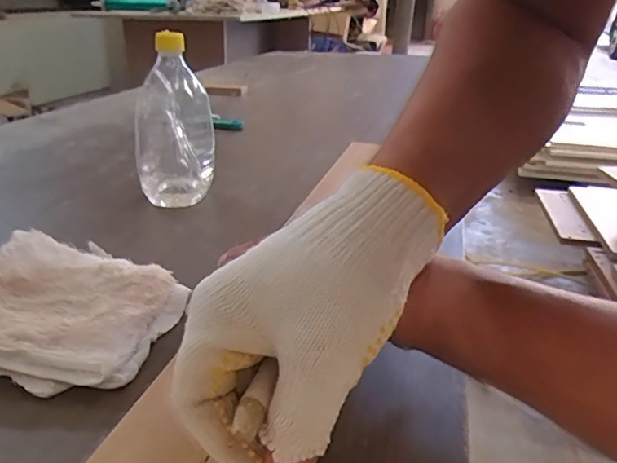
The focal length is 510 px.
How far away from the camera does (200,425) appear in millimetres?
211

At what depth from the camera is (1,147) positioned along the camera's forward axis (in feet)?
2.608

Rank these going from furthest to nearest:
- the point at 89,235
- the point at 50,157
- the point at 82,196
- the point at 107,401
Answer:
the point at 50,157
the point at 82,196
the point at 89,235
the point at 107,401

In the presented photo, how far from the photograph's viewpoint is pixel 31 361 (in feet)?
1.013

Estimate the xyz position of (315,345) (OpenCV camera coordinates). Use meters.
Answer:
(0.003, 0.044, 0.198)

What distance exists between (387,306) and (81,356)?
207mm

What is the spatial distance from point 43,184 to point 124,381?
43.5 cm

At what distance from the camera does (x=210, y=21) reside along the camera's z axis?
6.917ft

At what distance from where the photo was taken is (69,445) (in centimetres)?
27.4

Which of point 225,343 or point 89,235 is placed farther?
point 89,235

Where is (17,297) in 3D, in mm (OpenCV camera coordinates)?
(-226, 51, 384)

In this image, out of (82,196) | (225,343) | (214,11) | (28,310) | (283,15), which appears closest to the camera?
(225,343)

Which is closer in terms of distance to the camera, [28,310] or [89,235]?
[28,310]

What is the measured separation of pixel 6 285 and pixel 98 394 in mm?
148

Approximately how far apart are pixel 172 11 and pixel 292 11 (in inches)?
28.62

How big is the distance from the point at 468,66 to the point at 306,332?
0.204 meters

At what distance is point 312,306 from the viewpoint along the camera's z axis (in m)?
0.201

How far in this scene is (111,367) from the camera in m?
0.310

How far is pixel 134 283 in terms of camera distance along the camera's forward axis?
0.397 meters

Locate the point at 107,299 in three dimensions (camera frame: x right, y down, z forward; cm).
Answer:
(-15.4, 5.2, 38.2)

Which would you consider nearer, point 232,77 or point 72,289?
point 72,289

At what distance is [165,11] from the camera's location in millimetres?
2114

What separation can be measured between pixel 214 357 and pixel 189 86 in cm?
43.0
